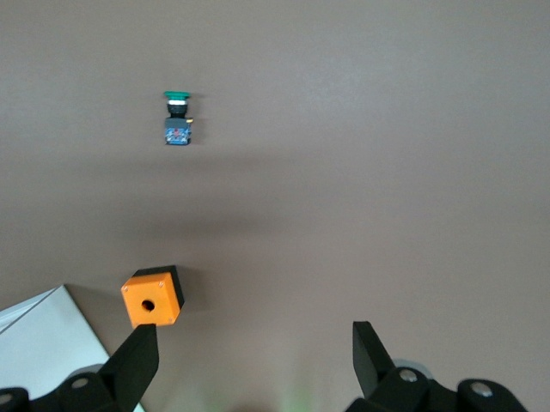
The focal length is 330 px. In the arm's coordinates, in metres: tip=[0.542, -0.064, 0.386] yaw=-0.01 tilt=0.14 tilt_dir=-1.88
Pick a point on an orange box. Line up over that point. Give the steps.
Orange box: pixel (151, 293)
Where the gripper would land: (277, 183)
Offset right in the image ≈ -0.206 m
Offset up in the image ≈ -0.169 m
Image right, in the arm's axes = (cos(yaw), sin(yaw)) = (cos(-0.01), sin(-0.01)) = (1.000, -0.010)
Image up, in the arm's axes = (-sin(yaw), cos(yaw)) = (0.010, 1.000)
Move = offset right · image right + offset up · image up = -0.206 · (1.000, -0.010) + (-0.169) · (0.010, 1.000) = (-0.208, -0.167) m
Goal = tip + move = (0.542, -0.064) + (-0.208, -0.167) = (0.334, -0.231) m
Length of the move = √((-0.208)² + (-0.167)²) = 0.267 m
Lined up to begin with (within 0.02 m)? 0.267 ≥ 0.02, so no
